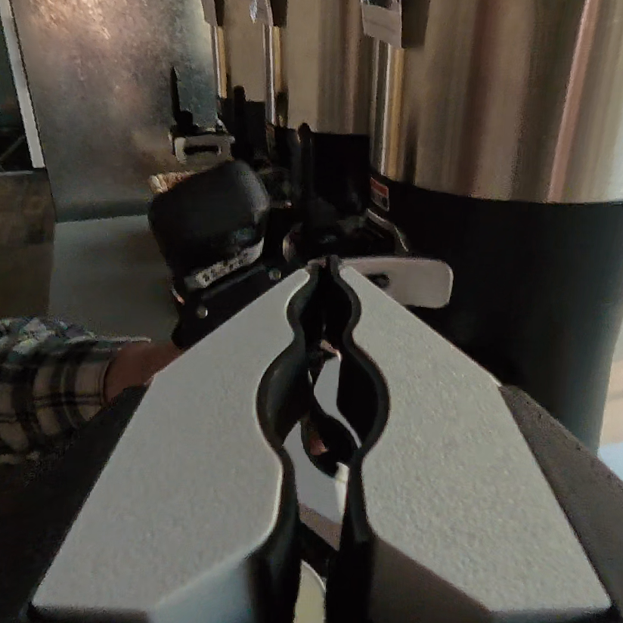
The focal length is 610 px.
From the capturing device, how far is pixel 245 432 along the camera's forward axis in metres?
0.085

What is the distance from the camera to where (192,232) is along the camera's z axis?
0.221 m

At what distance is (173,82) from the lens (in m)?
0.844

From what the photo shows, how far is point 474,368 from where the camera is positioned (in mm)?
98

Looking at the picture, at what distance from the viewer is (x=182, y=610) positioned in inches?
2.50

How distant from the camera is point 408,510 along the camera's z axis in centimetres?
7.4
